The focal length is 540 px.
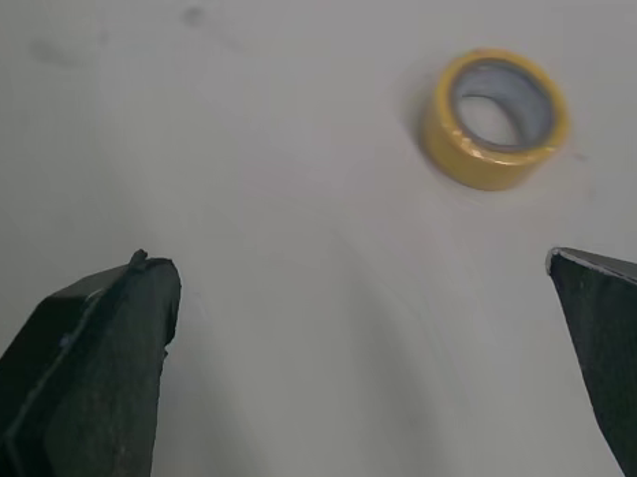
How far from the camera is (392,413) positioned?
5.90 inches

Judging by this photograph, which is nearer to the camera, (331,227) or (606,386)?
(606,386)

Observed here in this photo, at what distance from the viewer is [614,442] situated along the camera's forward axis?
0.259 ft

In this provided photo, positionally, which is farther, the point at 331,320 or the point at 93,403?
the point at 331,320

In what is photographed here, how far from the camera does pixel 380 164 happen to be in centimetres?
18.0

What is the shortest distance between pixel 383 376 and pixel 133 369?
9.2cm

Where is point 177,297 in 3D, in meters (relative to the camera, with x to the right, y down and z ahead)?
(-0.026, 0.011, 0.101)

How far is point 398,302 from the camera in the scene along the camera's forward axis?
0.163 metres

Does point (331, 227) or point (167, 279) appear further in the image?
point (331, 227)

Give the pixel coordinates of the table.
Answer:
[237, 88]

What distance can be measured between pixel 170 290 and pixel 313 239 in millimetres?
75

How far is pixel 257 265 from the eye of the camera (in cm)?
16.2

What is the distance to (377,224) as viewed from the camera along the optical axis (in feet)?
0.563

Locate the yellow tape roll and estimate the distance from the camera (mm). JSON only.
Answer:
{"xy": [495, 119], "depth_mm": 189}

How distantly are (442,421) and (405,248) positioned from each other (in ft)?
0.172

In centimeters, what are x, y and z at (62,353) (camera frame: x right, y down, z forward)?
(-3.0, 1.3, 6.2)

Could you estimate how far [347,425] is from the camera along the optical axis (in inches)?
5.82

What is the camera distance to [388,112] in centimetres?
18.7

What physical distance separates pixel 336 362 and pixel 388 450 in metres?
0.027
